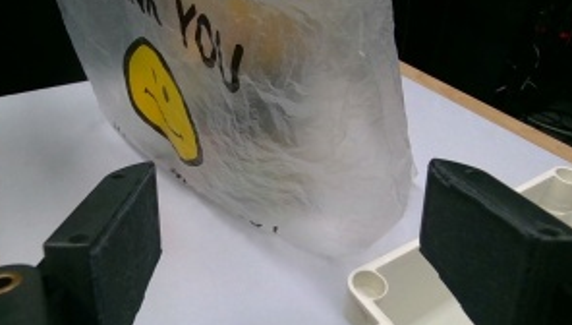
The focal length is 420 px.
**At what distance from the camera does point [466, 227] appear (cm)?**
8.6 cm

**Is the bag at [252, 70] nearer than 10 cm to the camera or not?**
no

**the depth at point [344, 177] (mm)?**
221 mm

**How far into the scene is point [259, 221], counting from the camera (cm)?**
31.1 cm

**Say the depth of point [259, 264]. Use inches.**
12.2 in

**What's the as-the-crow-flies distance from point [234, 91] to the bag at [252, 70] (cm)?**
2.3 cm

